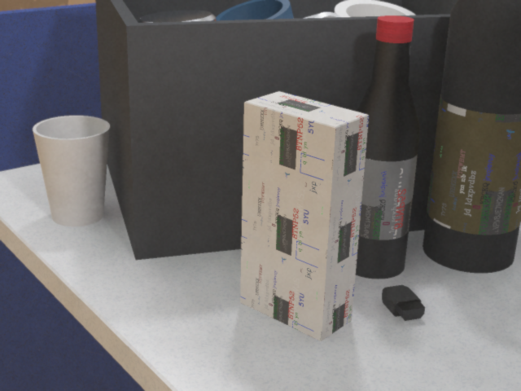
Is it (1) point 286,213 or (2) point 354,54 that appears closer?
(1) point 286,213

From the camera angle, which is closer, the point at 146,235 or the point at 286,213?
the point at 286,213

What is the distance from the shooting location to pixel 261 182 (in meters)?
0.633

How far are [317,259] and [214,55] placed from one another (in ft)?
0.682

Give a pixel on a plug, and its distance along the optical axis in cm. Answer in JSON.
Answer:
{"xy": [402, 302], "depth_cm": 67.4}

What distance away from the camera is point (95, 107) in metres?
1.250

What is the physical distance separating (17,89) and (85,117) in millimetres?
375

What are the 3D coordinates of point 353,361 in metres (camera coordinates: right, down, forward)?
(0.071, 0.127, 0.618)

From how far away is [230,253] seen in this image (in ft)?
2.544

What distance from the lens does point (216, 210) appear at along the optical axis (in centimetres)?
76.1

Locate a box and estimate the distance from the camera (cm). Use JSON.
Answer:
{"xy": [301, 210], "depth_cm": 61.4}

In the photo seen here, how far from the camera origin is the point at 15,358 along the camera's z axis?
1316mm

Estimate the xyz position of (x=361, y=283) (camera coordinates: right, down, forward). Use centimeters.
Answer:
(9.1, 7.9, 73.0)

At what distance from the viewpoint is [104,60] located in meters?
0.897

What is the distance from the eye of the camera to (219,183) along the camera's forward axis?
751 mm

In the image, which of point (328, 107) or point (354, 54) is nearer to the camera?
point (328, 107)

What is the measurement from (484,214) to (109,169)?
447mm

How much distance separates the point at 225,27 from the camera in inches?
27.35

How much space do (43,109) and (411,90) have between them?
636 millimetres
